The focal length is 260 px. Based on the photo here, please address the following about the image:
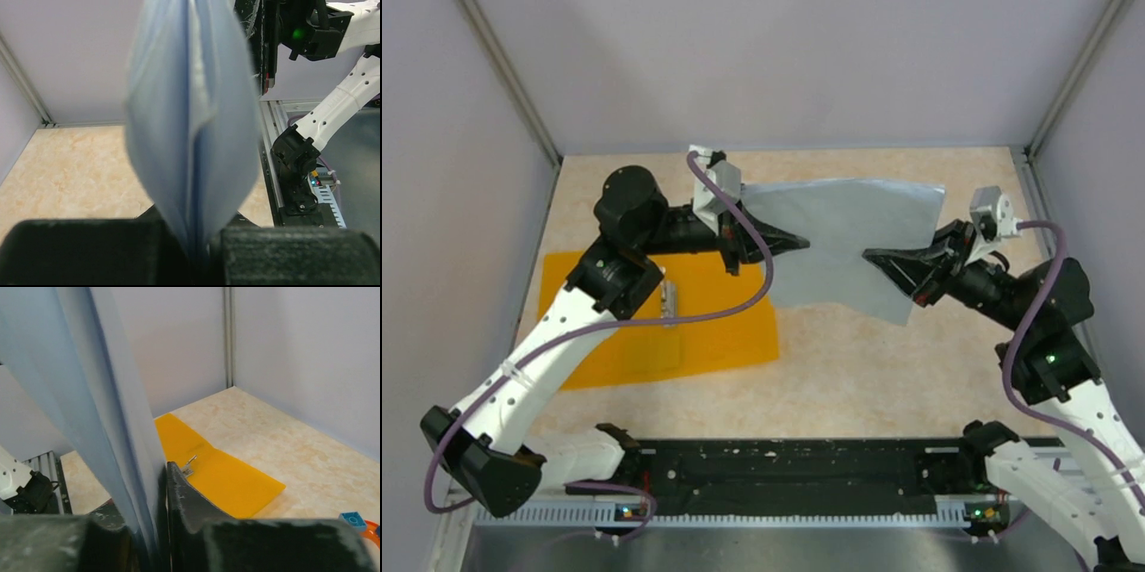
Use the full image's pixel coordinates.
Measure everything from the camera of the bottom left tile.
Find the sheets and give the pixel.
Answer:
[94, 405]

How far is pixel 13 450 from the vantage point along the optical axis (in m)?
0.759

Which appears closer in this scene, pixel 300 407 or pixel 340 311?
pixel 340 311

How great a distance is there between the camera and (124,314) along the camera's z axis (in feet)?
2.460

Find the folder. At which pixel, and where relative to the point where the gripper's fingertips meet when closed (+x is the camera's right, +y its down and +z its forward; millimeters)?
(224,477), offset (103, 101, 511)

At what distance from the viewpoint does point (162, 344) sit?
855mm

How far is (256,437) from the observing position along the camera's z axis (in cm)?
77.8

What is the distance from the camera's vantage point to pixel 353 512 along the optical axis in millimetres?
509

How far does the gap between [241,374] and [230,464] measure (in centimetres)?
44.4

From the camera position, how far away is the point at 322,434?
0.759 metres

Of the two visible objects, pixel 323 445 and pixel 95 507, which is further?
pixel 323 445

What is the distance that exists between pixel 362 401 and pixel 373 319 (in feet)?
0.612

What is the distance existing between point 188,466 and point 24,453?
1.766 feet

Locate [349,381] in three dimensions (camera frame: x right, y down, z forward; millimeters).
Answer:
(387, -116, 656)

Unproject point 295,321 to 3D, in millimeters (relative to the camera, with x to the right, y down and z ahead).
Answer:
(284, -295, 722)

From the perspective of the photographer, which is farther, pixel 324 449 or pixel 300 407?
pixel 300 407

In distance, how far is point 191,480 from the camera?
0.664m

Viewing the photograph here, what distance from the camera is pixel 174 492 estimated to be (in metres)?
0.098

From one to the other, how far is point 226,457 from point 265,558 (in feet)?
2.273
